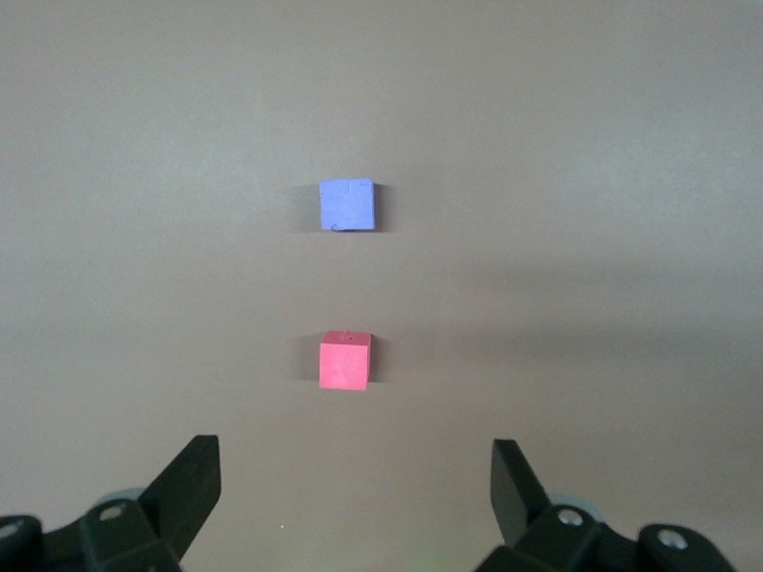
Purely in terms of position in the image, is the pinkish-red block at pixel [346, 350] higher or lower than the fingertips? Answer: higher
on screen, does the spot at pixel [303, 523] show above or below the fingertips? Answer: below
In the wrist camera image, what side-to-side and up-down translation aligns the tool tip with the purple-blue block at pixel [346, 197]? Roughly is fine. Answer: 4 centimetres left; 14 centimetres up
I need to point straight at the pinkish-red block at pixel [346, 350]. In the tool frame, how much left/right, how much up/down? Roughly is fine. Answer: 4 centimetres left; 5 centimetres down
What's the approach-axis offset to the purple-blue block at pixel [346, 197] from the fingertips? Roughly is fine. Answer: 39 centimetres
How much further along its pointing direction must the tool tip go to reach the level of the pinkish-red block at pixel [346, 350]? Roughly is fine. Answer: 41 centimetres
